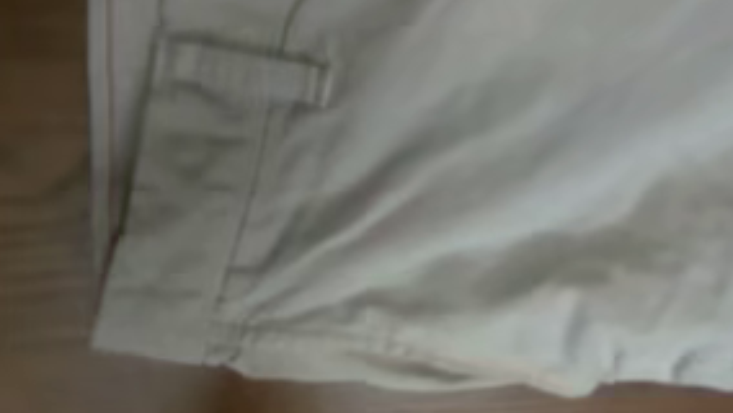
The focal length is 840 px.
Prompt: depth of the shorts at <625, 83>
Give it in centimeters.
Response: The shorts at <625, 83> sits about 29.3 centimeters away.

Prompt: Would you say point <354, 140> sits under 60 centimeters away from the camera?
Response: Yes.

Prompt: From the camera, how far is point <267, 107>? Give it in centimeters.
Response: The camera is 28.0 centimeters from point <267, 107>.

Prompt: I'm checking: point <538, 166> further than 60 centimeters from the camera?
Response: No.

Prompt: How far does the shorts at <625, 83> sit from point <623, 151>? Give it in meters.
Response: They're about 0.026 meters apart.

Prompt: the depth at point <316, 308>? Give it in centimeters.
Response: It's about 30.1 centimeters away.

